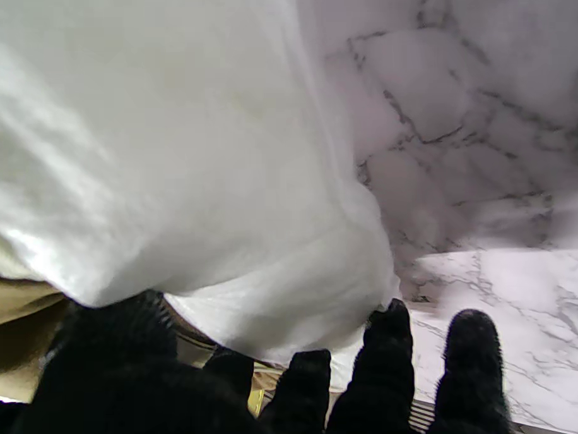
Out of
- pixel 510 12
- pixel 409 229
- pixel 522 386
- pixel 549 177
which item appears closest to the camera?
pixel 510 12

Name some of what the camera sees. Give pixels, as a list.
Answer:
- white pillow (147,163)

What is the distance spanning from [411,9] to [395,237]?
108 millimetres

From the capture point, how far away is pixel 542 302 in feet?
0.58

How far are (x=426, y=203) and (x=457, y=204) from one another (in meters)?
0.01

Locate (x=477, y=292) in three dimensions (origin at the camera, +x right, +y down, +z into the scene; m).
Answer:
(0.103, 0.042, 0.191)

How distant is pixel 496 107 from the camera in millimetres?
106

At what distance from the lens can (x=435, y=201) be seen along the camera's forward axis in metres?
0.15

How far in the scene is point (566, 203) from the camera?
0.12 metres

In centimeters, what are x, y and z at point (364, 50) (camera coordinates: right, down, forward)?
(2.3, -5.0, 10.6)

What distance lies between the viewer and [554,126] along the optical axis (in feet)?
0.34

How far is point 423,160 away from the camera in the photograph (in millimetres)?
131

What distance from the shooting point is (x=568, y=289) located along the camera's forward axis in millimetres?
163

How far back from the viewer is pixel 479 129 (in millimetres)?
113

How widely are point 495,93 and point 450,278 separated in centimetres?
11.4

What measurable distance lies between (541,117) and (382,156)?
5.1 centimetres

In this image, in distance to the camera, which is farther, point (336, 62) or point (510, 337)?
point (510, 337)

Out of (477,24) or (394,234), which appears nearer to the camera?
(477,24)
